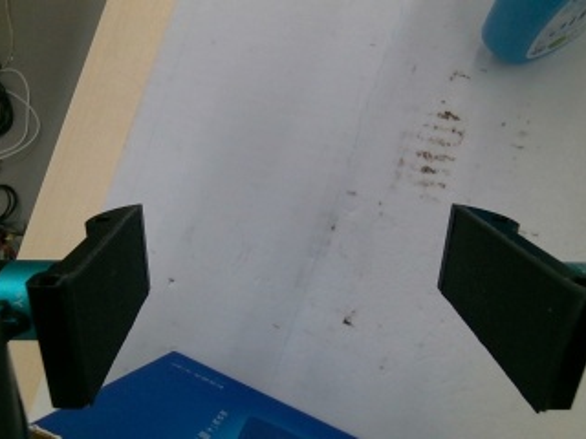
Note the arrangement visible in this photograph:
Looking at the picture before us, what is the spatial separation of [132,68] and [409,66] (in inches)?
10.40

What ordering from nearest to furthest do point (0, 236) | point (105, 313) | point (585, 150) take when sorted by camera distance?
point (105, 313)
point (585, 150)
point (0, 236)

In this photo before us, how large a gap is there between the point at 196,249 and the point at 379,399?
7.50 inches

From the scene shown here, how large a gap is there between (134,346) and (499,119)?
355 millimetres

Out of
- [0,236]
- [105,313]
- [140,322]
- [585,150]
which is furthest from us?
[0,236]

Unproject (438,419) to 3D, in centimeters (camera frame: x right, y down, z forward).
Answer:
(10.8, 15.0, 30.5)

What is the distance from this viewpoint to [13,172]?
111.1 cm

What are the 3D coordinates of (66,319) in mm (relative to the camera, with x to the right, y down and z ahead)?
(-41, 18, 68)

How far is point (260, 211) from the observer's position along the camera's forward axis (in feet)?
1.103

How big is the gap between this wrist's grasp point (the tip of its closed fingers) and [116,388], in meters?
0.209

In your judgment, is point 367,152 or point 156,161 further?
point 156,161

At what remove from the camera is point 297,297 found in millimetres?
326

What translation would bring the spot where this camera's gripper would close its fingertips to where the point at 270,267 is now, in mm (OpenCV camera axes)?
(-20, 34, 218)

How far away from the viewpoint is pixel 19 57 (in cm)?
113.6

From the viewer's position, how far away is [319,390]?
0.319m

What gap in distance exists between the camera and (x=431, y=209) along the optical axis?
0.317 meters

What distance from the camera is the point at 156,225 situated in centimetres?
34.9

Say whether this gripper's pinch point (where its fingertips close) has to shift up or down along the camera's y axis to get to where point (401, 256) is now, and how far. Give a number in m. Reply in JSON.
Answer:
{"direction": "down", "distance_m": 0.023}

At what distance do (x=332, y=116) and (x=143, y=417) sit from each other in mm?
260

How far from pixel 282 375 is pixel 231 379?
43mm

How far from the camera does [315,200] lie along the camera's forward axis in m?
0.330

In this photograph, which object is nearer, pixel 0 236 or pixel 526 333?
pixel 526 333

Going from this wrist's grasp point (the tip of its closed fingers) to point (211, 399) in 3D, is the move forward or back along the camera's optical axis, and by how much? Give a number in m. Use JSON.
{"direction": "forward", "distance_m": 0.167}

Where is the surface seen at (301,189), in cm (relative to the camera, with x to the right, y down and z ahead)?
(0.6, -2.5, 33.2)

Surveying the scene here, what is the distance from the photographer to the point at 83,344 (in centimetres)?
7.1

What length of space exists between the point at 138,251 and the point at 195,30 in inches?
12.50
